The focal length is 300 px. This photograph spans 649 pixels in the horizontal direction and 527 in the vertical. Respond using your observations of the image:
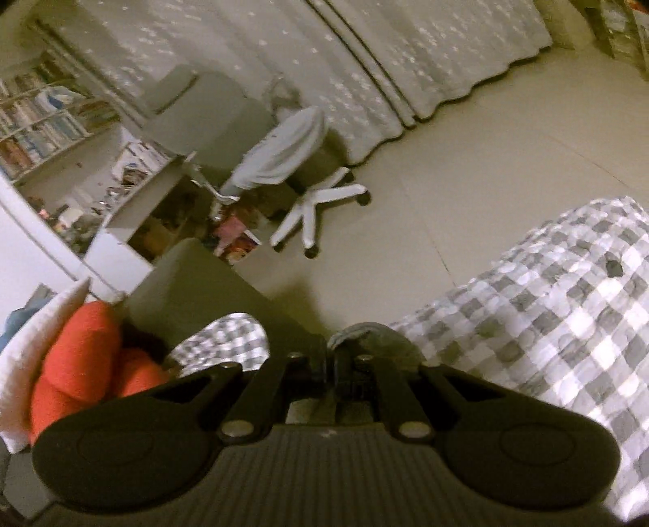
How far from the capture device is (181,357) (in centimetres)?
50.1

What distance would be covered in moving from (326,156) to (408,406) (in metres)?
1.562

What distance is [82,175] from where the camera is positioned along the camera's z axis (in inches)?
45.79

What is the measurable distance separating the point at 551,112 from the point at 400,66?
0.746 m

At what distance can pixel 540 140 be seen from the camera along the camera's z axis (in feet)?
2.526

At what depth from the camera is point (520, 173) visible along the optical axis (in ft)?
2.496

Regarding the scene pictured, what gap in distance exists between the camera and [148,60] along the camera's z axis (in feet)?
3.656

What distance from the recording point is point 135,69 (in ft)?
3.715

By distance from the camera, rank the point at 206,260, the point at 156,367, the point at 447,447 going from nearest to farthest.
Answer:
1. the point at 447,447
2. the point at 156,367
3. the point at 206,260

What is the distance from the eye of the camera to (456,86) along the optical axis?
1.231 metres

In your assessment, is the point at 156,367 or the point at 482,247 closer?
the point at 156,367

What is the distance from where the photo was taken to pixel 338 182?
1.393 metres

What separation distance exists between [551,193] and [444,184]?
408 mm

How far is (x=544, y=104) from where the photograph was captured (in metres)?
0.854

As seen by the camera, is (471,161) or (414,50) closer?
(471,161)

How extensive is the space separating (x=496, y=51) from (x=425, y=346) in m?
1.702

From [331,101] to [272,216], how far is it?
0.776 meters

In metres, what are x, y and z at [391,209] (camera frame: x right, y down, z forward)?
(0.243, -0.222, 1.088)

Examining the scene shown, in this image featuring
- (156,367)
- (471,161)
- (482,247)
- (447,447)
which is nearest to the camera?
(447,447)

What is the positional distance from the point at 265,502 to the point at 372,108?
1598mm

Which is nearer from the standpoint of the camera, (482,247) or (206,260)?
(206,260)

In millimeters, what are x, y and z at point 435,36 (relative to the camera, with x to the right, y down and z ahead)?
(538, -1144, 1076)

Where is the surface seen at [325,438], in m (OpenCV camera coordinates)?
(0.000, 0.034, 0.054)
